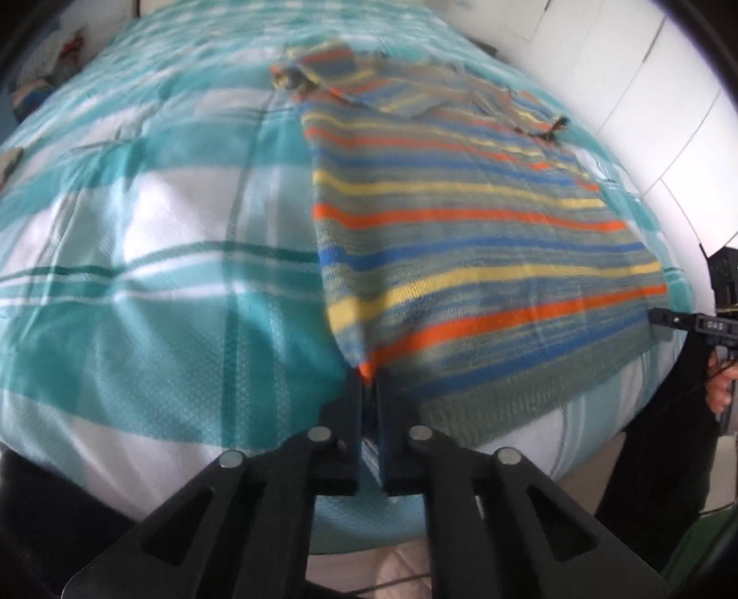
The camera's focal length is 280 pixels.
[request] Tell me how far into the scene the teal checked bed at column 138, row 286 sits, measured from the camera.
[reply] 4.4 inches.
[request] Seen from the camera, which is farther off, the striped sweater at column 466, row 240 or the spot at pixel column 373, row 505?
[reply] The striped sweater at column 466, row 240.
[request] When you look at this photo, can you tell me which of the two, the spot at pixel column 401, row 489 or the spot at pixel column 262, row 318, is positioned farther away from the camera that took it?
[reply] The spot at pixel column 262, row 318.
